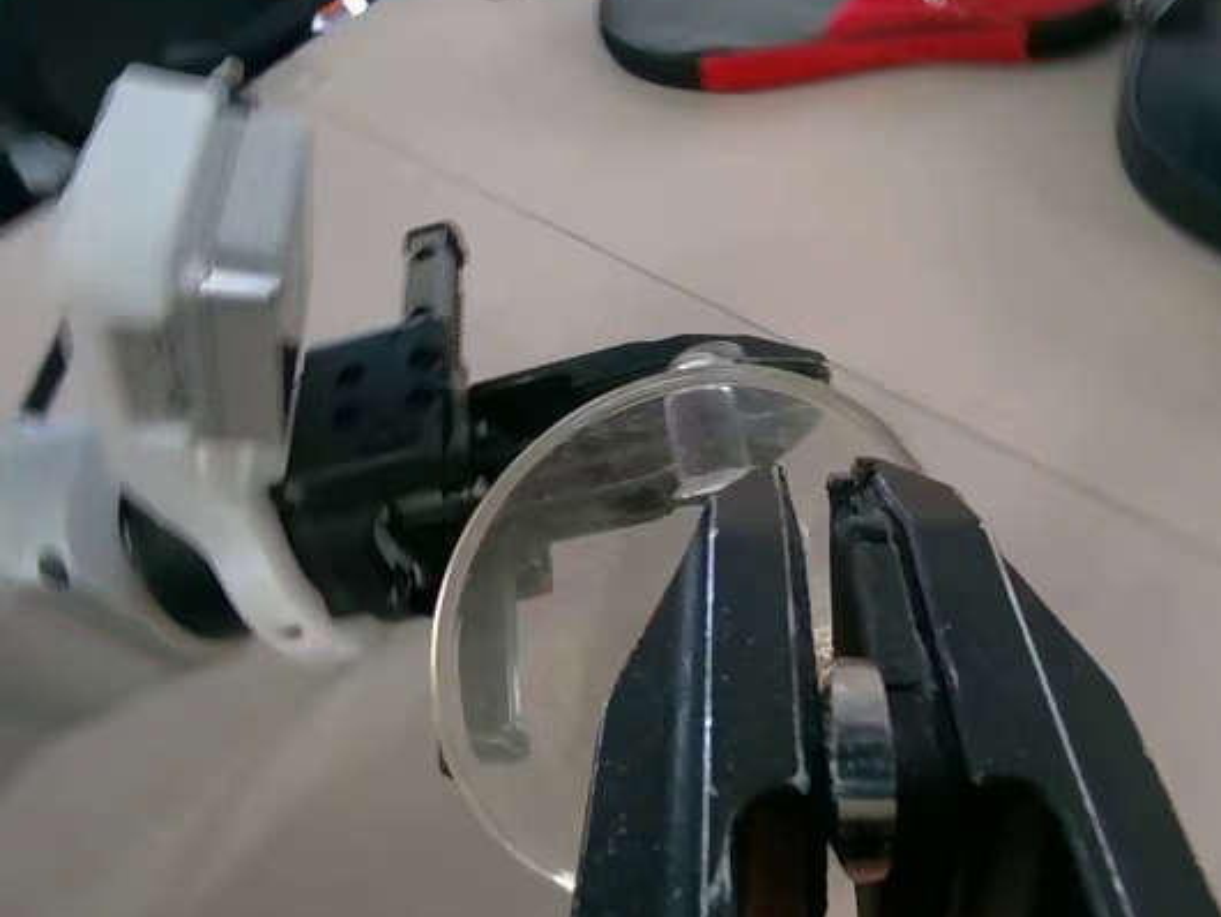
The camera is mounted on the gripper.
* **the spoon end-to-end length:** 15 millimetres.
